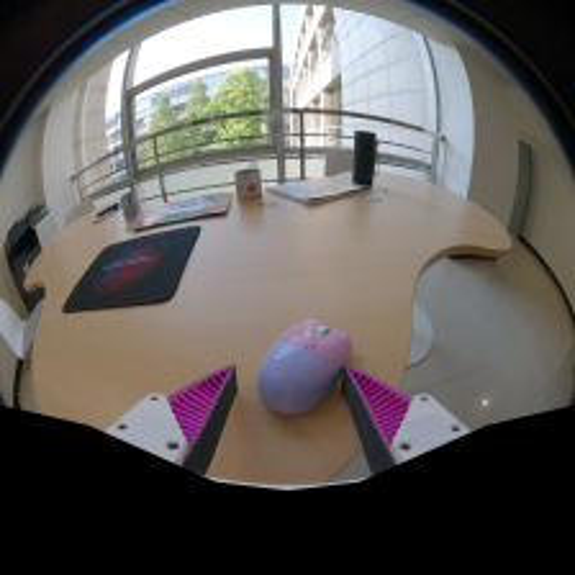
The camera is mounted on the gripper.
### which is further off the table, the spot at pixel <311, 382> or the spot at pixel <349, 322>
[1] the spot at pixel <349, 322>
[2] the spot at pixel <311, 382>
[2] the spot at pixel <311, 382>

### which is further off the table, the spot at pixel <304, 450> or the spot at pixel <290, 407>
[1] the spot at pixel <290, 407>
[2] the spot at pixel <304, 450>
[1] the spot at pixel <290, 407>

